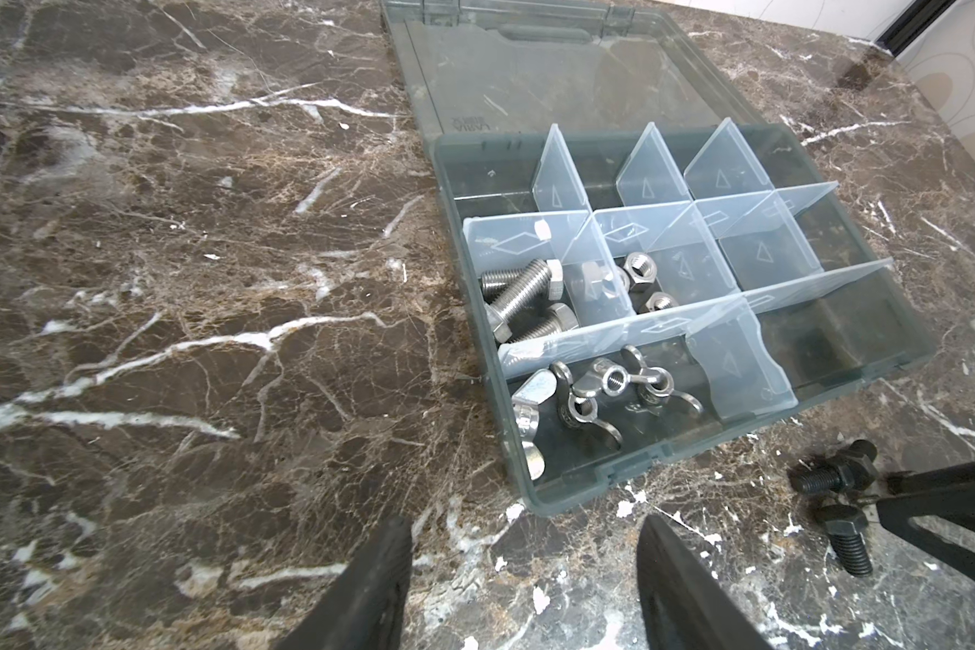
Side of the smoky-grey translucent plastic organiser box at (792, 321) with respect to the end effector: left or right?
right
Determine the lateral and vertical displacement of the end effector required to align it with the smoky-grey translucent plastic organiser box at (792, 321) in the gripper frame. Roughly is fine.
0.21m to the right and 0.04m down
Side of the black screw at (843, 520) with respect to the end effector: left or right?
right
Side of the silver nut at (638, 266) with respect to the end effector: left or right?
right
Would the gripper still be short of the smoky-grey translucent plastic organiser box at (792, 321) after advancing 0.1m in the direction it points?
yep
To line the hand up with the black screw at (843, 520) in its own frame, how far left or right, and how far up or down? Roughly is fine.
0.19m to the right and 0.10m down
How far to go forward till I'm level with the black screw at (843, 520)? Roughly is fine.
0.08m
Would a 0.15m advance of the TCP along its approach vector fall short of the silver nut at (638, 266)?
yep
